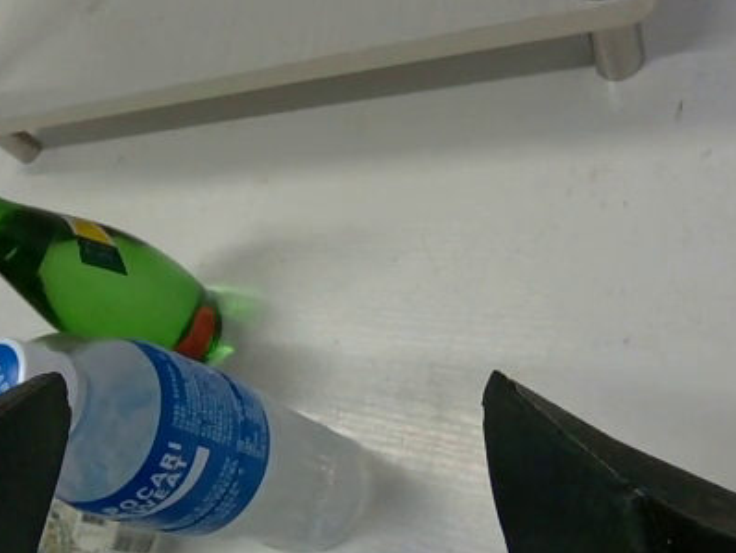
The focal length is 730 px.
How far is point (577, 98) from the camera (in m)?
0.385
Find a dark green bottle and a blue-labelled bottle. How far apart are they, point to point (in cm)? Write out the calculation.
Dark green bottle: pixel (95, 280), depth ~ 35.5 cm
Blue-labelled bottle: pixel (178, 450), depth ~ 23.9 cm
Difference across the image ~ 8.4 cm
Depth difference = 35.5 - 23.9 = 11.6 cm
Total distance = sqrt(difference across the image**2 + depth difference**2) = sqrt(8.4**2 + 11.6**2) = 14.3 cm
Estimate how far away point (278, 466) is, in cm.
29.0
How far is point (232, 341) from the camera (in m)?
0.436
